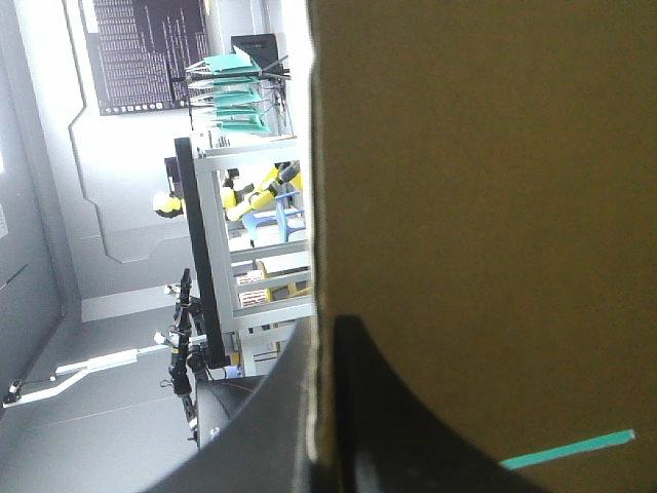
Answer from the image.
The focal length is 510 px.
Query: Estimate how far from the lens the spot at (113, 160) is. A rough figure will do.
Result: 490 centimetres.
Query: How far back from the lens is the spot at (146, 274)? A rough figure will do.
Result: 518 centimetres.
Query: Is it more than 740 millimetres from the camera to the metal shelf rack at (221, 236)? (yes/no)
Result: Yes.
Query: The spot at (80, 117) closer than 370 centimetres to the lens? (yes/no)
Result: No.
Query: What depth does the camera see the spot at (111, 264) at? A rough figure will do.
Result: 505 centimetres.
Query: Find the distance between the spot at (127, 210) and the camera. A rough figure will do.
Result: 501 centimetres.
